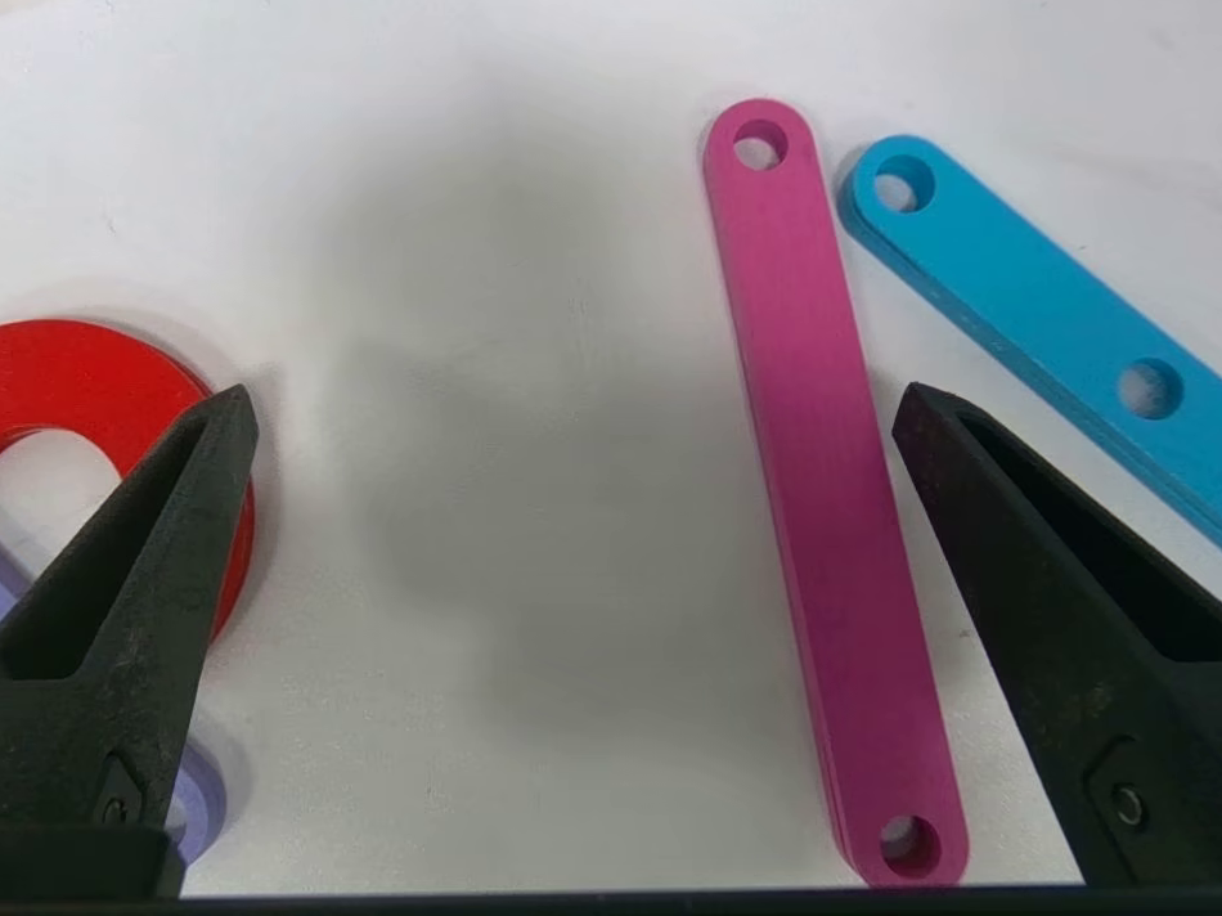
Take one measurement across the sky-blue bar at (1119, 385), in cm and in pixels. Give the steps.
True size ≈ 2.0 cm
Edges: (1082, 430), (1164, 332)
Size in pixels = √((1164 - 1082)² + (430 - 332)²) = 128 px
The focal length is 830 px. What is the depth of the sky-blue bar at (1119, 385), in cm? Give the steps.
Depth = focal length · true size / size in pixels = 830 · 2.0 / 128 = 13.0 cm
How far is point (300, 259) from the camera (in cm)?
14.8
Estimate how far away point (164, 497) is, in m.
0.097
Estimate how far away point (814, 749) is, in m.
0.133
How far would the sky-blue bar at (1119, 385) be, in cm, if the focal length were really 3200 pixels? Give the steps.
Depth = focal length · true size / size in pixels = 3200 · 2.0 / 128 = 50.0 cm
